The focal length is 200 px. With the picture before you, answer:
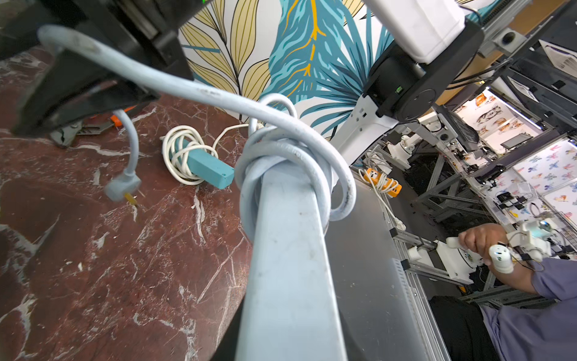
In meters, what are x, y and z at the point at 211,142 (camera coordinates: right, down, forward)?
(-0.211, -0.096, 0.558)

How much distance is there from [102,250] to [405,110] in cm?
50.1

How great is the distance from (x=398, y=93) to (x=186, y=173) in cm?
41.3

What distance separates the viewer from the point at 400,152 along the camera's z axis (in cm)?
131.0

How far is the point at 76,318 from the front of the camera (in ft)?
0.85

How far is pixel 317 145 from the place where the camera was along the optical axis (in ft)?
0.35

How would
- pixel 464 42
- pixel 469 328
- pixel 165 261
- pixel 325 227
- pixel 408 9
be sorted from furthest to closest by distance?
pixel 469 328, pixel 165 261, pixel 464 42, pixel 408 9, pixel 325 227

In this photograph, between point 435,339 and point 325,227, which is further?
point 435,339

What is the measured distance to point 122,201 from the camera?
1.179ft

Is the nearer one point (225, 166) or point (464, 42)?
point (464, 42)

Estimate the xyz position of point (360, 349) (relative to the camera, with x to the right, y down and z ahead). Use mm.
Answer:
(21, 47, 61)

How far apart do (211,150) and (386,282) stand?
61.9 centimetres

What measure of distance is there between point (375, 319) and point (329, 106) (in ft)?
1.99

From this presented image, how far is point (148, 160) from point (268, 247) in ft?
1.52

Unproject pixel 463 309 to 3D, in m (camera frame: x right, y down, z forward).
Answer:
(0.668, 0.460, 0.784)

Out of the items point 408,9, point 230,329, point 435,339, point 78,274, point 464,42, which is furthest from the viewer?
point 435,339

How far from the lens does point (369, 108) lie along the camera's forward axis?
0.34 metres

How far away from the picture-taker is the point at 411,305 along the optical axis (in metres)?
0.64

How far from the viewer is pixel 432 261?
86.8cm

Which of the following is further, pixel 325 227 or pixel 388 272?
pixel 388 272

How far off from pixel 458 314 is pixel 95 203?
44.34 inches

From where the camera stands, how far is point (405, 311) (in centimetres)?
61.1

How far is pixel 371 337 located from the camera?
1.611 feet
